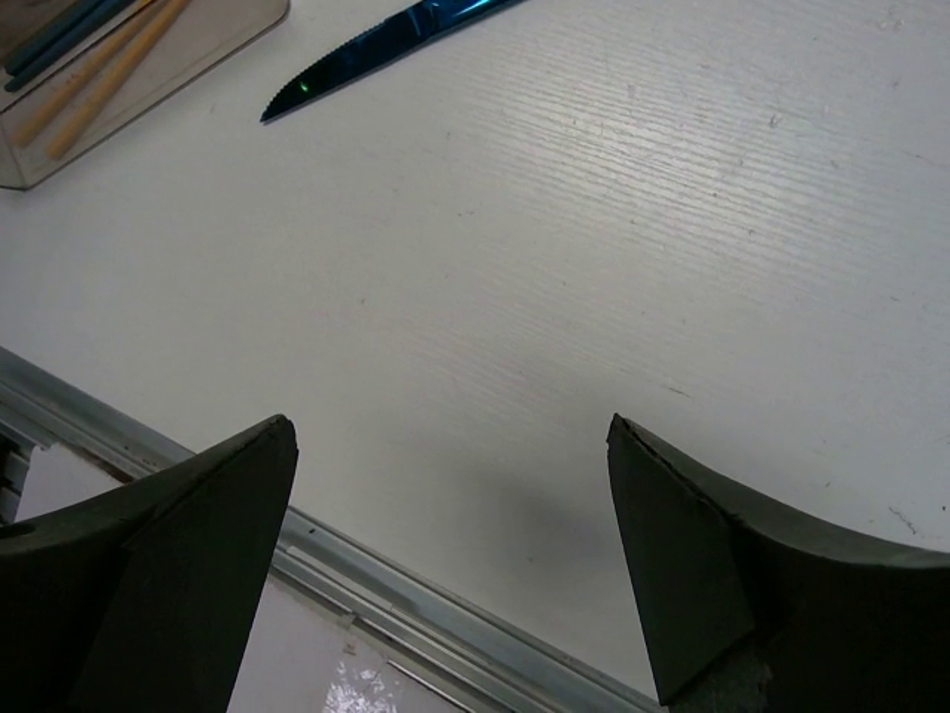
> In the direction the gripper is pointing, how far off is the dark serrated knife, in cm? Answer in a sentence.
The forward distance from the fingertips along the approach axis to the dark serrated knife is 23.4 cm.
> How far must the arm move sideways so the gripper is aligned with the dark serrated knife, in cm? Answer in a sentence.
Taken left-right from the claw, the dark serrated knife is located 3.6 cm to the left.
